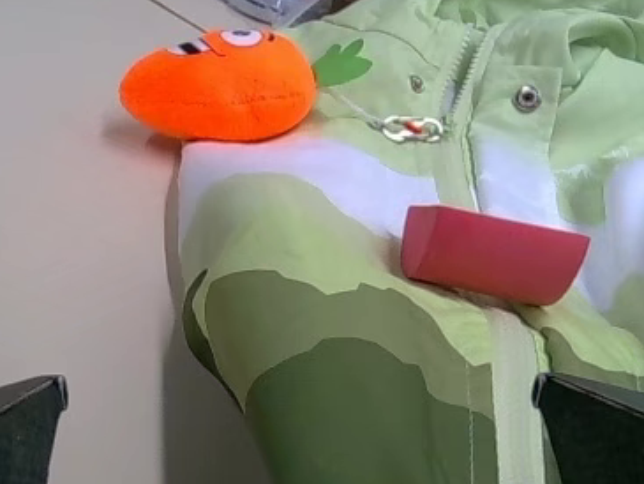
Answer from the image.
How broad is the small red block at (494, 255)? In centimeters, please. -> 2.3 centimeters
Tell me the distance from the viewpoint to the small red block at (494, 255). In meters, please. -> 0.199 meters
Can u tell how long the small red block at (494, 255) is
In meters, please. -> 0.050 meters
